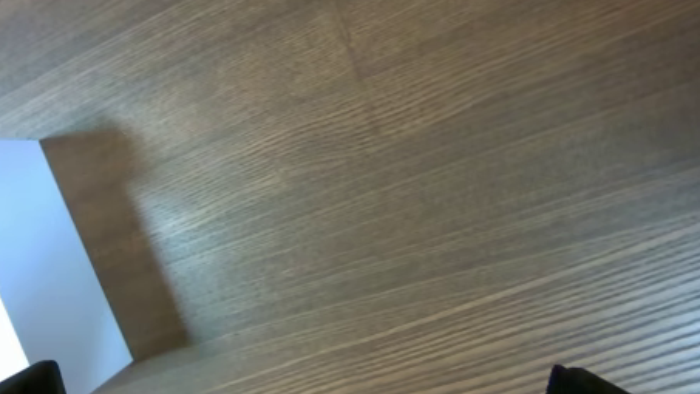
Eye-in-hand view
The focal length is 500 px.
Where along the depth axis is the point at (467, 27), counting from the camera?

About 0.329 metres.

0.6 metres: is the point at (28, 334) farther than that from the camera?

no

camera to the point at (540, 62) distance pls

Looks like 0.325 metres.

